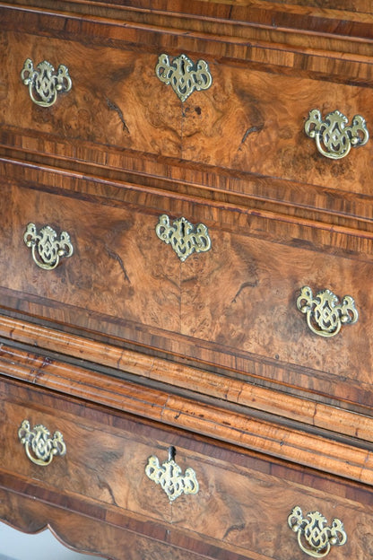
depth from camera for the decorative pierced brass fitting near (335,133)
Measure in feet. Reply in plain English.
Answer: Relative to the camera, the decorative pierced brass fitting near (335,133) sits at a depth of 6.9 ft.
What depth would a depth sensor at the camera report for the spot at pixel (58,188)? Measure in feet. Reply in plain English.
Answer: Measured from the camera, the spot at pixel (58,188) is 8.0 ft away.
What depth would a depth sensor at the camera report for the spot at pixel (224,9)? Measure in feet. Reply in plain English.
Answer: The depth at the spot at pixel (224,9) is 7.0 ft.
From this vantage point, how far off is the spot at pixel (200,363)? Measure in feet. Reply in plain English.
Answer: Looking through the camera, the spot at pixel (200,363) is about 7.9 ft away.
